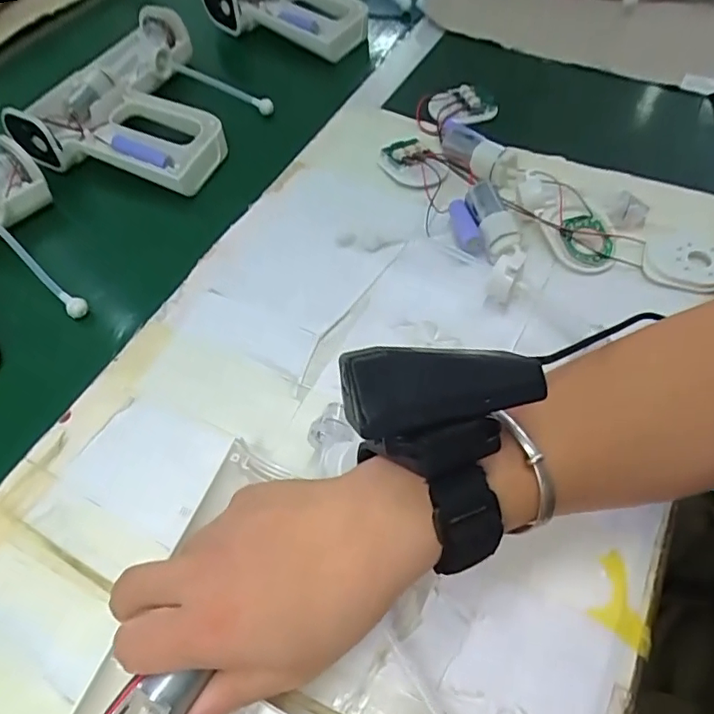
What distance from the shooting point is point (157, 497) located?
31.3 centimetres

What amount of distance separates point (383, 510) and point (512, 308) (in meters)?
0.217

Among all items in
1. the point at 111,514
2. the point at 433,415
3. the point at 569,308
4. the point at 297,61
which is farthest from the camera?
the point at 297,61

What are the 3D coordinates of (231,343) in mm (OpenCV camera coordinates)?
(-82, -8, 368)

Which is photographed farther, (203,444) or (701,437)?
(203,444)

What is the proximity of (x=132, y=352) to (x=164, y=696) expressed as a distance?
0.739 feet

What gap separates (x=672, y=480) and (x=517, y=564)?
84 mm

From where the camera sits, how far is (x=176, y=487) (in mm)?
317

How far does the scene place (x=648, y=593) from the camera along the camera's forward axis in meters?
0.270

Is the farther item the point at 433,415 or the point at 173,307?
the point at 173,307

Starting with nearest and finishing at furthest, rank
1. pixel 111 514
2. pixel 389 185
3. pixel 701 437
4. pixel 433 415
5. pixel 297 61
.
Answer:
pixel 433 415 < pixel 701 437 < pixel 111 514 < pixel 389 185 < pixel 297 61

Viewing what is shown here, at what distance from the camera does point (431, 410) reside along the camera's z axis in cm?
18.9

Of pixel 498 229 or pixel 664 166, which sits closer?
pixel 498 229

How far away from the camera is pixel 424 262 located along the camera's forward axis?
15.71 inches

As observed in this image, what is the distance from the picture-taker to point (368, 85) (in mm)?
766

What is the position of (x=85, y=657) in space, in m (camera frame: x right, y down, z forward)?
(-0.130, 0.144, 0.262)

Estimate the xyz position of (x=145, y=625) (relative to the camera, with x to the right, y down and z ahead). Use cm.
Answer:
(-8.0, 10.2, 20.8)

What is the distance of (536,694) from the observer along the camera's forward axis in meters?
0.245

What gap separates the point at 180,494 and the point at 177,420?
51 millimetres

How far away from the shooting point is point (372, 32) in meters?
0.728

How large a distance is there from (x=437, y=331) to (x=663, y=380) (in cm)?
15.5

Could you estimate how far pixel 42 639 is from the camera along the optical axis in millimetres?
268

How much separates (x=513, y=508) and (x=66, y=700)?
22.0 centimetres
